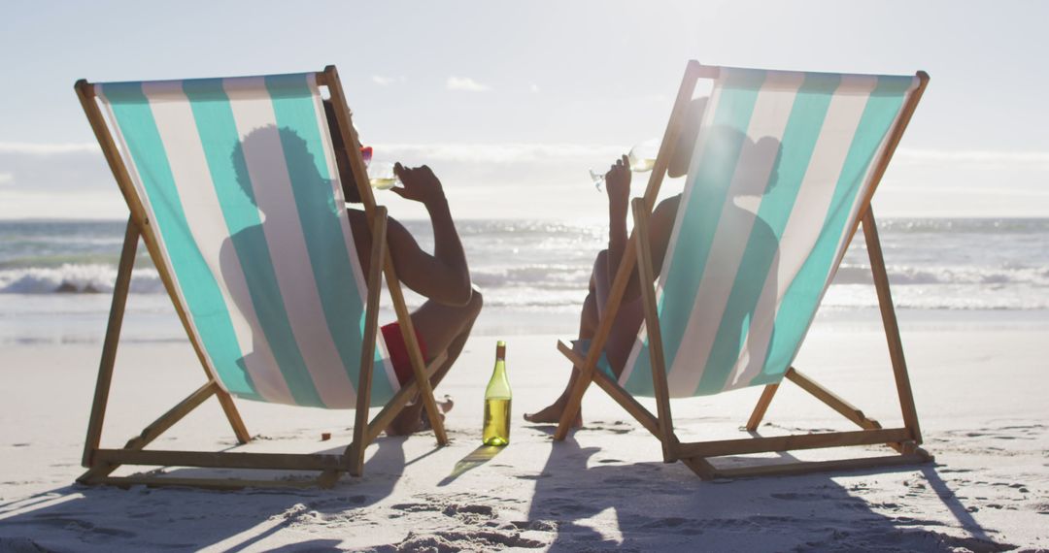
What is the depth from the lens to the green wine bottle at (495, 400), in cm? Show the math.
Edges: (500, 341), (495, 447)
Actual span across the view ≈ 37.8 cm
Span in pixels = √((500 − 495)² + (447 − 341)²) = 106 px
Focal length ≈ 950 px
Distance = focal length × actual span / span in pixels = 950 × 37.8 / 106 = 338.8 cm
